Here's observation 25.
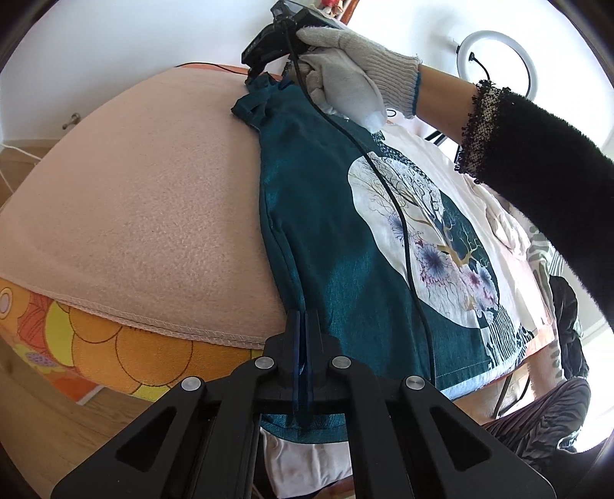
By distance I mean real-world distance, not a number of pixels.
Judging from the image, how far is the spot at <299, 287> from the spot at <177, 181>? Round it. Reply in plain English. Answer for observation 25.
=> roughly 0.12 m
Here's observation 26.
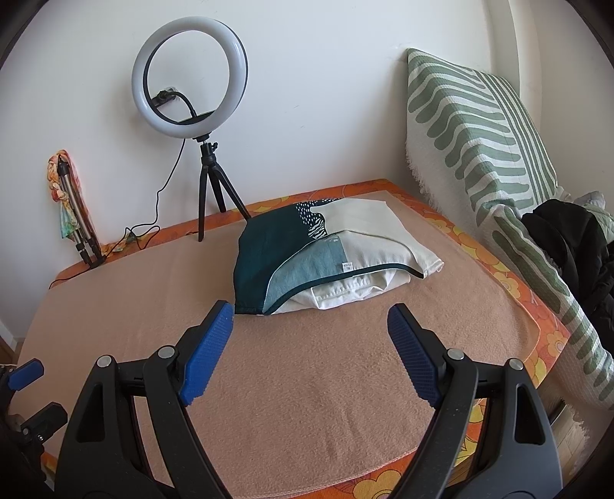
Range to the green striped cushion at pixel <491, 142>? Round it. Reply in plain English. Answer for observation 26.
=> Close to 0.43 m.
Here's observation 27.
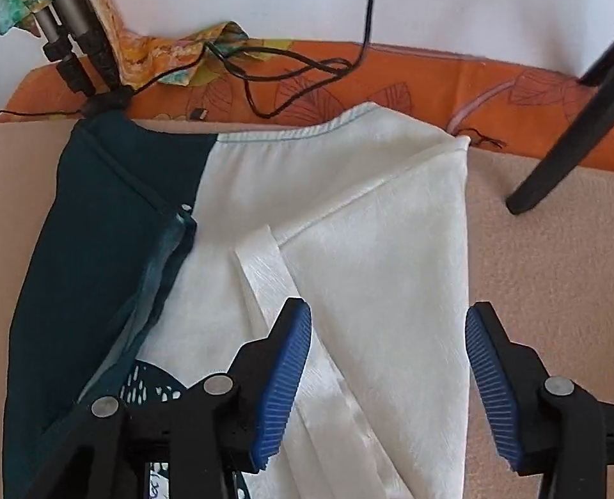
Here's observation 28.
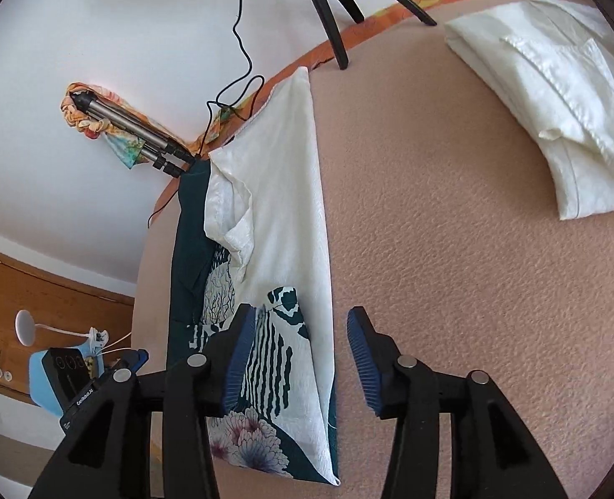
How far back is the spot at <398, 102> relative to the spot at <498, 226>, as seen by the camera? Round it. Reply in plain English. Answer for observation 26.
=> It's 0.17 m farther away.
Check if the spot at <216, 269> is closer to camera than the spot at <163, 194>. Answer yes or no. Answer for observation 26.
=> Yes.
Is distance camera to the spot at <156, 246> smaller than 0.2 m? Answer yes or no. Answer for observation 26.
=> No.
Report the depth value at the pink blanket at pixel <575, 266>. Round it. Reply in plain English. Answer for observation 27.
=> Approximately 0.18 m.
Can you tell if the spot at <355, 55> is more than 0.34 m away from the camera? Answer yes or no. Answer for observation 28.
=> No.
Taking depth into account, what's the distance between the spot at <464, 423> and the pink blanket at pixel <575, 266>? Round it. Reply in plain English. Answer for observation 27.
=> It comes to 0.11 m.
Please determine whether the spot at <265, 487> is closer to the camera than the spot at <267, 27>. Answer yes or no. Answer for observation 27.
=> Yes.
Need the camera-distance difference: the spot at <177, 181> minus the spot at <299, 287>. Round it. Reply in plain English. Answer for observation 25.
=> Approximately 0.02 m.
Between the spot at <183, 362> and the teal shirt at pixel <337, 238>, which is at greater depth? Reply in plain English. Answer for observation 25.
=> The teal shirt at pixel <337, 238> is farther.
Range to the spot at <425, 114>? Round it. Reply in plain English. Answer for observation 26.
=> That's 0.50 m.
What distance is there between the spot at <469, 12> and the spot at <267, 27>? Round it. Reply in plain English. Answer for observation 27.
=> 0.16 m or so.
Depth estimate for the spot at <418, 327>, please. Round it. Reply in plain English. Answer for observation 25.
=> Close to 0.16 m.
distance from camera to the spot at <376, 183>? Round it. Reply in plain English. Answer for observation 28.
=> It's about 0.17 m away.
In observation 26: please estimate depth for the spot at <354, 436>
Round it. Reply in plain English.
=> Close to 0.17 m.
